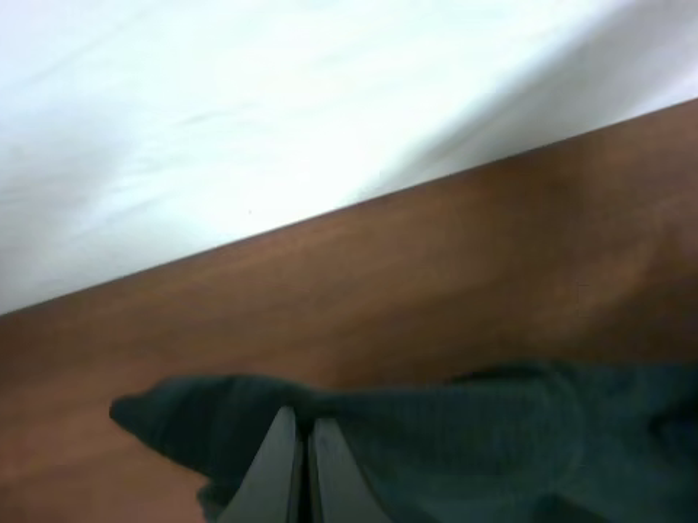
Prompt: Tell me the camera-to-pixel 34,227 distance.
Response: 338 millimeters

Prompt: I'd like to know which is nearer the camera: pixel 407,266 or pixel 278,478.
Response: pixel 278,478

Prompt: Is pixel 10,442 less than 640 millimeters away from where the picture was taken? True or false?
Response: true

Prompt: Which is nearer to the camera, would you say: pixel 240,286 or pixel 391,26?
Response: pixel 391,26

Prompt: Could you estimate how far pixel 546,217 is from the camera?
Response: 405 millimeters

